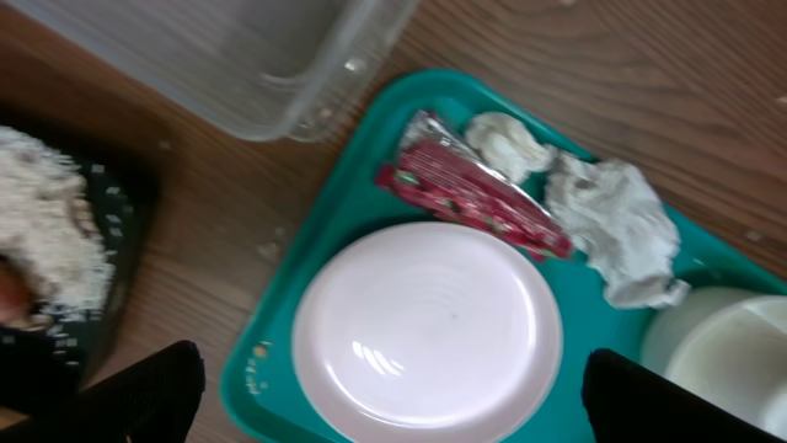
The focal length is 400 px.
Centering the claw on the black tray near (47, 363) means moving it 26.1 cm left and 15.4 cm down.
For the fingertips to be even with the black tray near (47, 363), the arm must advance 14.9 cm.
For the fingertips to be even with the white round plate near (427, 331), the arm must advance 15.8 cm.
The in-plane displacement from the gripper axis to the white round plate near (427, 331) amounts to 2.4 cm right and 12.9 cm down.
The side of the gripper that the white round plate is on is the right.
